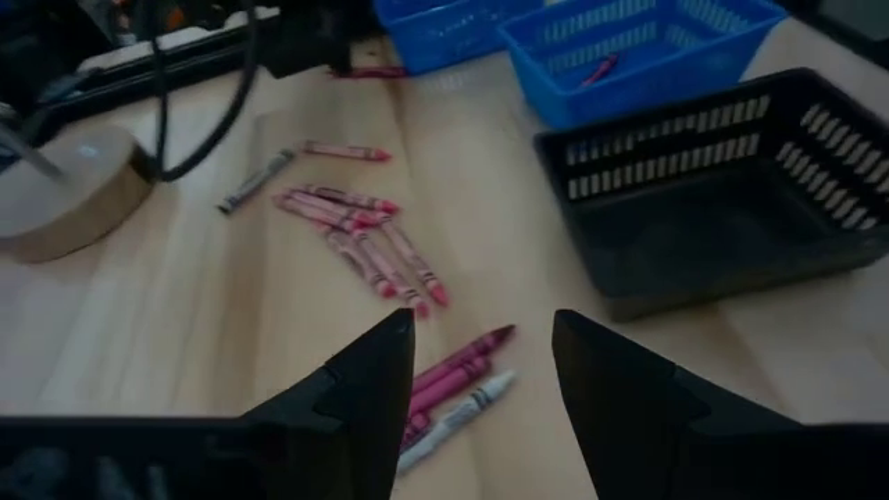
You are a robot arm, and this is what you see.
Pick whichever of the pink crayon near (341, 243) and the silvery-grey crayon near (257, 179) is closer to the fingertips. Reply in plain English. The pink crayon is closer.
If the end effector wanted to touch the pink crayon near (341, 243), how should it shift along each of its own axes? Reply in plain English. The gripper should go 8.1 cm to the left, 4.0 cm down and 18.6 cm forward.
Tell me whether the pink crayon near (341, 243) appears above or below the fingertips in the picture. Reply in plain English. The pink crayon near (341, 243) appears above the fingertips in the picture.
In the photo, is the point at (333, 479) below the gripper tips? Yes.
